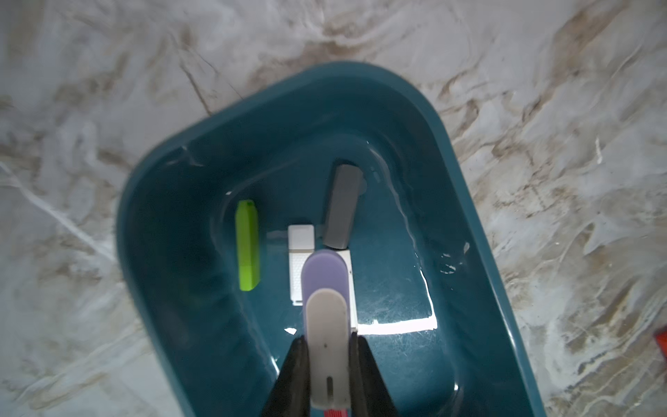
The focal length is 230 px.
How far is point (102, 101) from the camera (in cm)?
17.2
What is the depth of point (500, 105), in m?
0.16
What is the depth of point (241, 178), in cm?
16.6
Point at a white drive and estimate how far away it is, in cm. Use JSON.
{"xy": [301, 236], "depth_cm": 16.5}
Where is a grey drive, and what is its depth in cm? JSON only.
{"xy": [343, 206], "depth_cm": 16.3}
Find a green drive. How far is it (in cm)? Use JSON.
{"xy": [247, 249], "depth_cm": 15.9}
